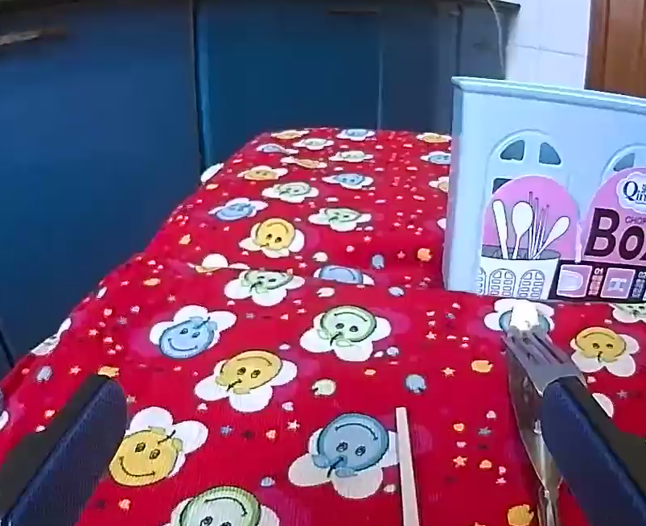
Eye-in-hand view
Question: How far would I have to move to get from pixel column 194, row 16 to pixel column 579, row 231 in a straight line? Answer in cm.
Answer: Approximately 62.7cm.

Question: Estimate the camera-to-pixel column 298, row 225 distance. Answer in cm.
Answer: It's 33.0cm away.

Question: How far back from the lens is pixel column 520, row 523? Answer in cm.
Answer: Close to 13.5cm.

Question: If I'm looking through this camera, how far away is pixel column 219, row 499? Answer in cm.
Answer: 15.0cm, roughly.

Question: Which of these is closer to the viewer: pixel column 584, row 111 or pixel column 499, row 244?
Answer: It looks like pixel column 584, row 111 is nearer.

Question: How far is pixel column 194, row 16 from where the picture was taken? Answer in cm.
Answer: Looks like 64.7cm.

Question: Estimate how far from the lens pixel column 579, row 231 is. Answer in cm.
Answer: Roughly 23.2cm.

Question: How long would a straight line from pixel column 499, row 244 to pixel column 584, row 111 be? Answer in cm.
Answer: Just about 8.1cm.

